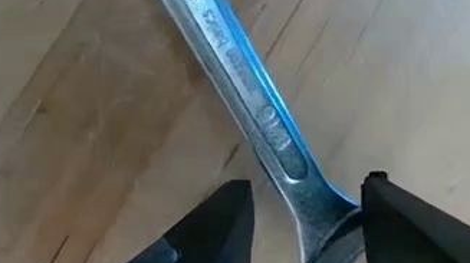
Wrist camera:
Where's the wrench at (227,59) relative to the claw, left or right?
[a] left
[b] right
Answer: a
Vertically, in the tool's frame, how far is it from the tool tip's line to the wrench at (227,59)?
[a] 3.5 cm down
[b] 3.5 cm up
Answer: b
